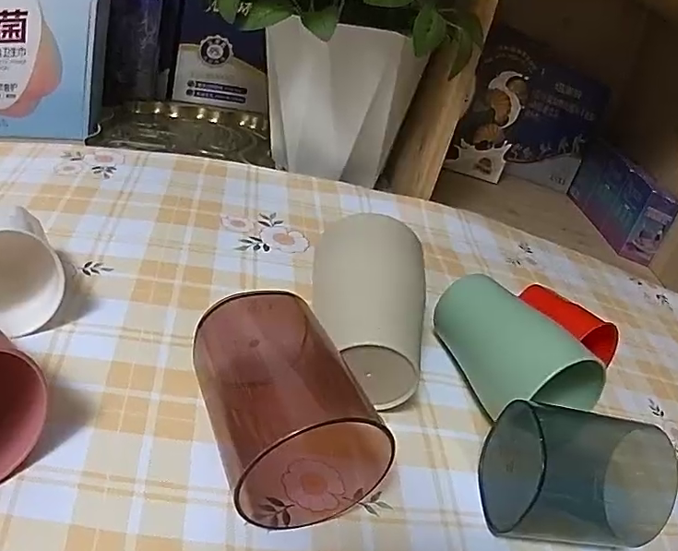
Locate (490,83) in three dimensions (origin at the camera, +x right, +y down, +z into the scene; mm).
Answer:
(211, -271, 740)

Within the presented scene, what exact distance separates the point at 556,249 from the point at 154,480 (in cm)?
52.9

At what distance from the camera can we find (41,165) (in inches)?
18.64

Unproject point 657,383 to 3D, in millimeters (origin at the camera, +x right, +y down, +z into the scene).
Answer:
(294, 80, 457)

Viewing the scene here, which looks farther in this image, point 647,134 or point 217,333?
point 647,134

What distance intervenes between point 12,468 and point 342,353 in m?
0.171

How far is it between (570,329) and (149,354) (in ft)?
0.877

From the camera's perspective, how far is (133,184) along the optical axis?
47.5 centimetres

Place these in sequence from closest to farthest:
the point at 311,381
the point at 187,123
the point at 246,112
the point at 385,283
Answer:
the point at 311,381
the point at 385,283
the point at 187,123
the point at 246,112

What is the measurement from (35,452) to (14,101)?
0.498 metres

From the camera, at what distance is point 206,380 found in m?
0.252

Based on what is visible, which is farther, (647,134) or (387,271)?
(647,134)

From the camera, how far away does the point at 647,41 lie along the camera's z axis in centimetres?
82.8

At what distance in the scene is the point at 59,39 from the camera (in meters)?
0.535

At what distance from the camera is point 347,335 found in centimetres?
29.0

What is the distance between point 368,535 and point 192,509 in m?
0.083

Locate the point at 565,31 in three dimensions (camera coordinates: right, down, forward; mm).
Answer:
(380, -420, 834)

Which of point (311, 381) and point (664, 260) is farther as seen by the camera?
point (664, 260)

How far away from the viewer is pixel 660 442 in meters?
0.259

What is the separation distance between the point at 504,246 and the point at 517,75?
0.309 metres

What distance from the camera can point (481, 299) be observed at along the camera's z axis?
0.353m

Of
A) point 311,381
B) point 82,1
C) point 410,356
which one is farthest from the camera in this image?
point 82,1

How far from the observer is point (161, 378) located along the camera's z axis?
0.291m
